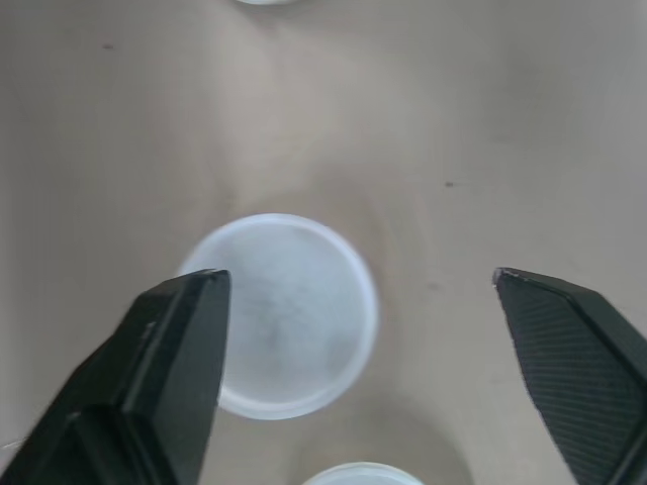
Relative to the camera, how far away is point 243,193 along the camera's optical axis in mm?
144

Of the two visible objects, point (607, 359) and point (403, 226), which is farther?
point (403, 226)

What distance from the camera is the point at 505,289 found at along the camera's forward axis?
0.316 ft

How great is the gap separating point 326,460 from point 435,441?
0.038m

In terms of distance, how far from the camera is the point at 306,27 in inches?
6.04

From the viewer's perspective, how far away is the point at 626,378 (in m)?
0.060

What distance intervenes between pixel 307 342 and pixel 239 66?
0.107 metres

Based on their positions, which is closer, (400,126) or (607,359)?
(607,359)

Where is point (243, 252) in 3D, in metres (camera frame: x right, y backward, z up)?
(-0.029, -0.140, -0.002)

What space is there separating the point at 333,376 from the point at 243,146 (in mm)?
89

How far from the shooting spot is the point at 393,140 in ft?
0.489

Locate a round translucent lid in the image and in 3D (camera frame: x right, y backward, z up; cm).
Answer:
(285, 314), at (-1.3, -13.6, -2.4)

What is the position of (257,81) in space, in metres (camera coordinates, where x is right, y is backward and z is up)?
(-0.026, -0.151, 0.063)

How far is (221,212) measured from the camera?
143 millimetres

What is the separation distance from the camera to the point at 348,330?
0.137 metres

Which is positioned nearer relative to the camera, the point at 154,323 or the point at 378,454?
the point at 154,323

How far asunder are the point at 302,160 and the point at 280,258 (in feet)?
0.124

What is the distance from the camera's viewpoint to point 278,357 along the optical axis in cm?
13.4
